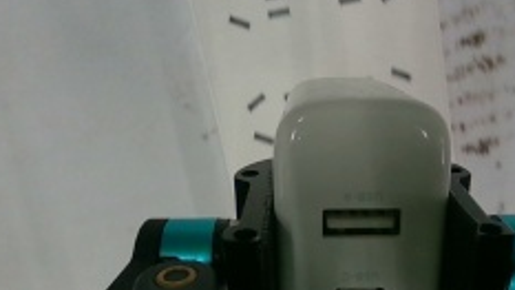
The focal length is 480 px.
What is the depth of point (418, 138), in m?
0.084
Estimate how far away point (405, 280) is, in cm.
9.2
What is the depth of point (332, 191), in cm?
8.6
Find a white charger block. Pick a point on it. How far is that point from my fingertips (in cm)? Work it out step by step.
Where the fingertips would meet: at (338, 226), depth ~ 11.2 cm
White charger block: at (363, 138), depth ~ 8.4 cm
Forward = object depth - fingertip depth = 8.4 - 11.2 = -2.8 cm
Right of the fingertips ~ 0.2 cm
Down from the fingertips ~ -1.7 cm
Straight-line distance = sqrt(forward**2 + right**2 + down**2) = sqrt((-2.8)**2 + 0.2**2 + (-1.7)**2) = 3.3 cm
